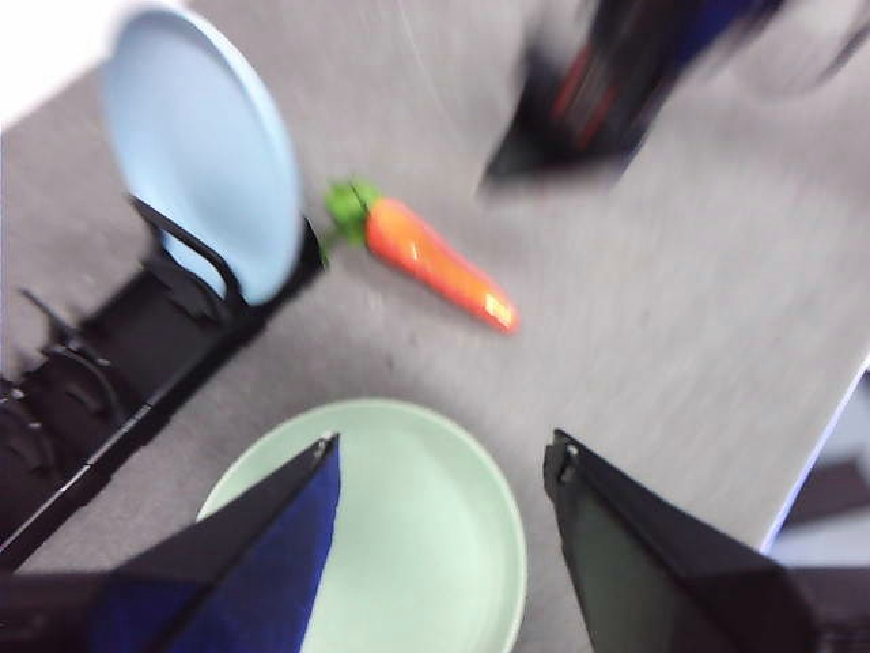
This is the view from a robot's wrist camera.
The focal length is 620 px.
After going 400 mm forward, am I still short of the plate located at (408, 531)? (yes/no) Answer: no
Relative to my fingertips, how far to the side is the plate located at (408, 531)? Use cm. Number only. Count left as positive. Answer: 2.3
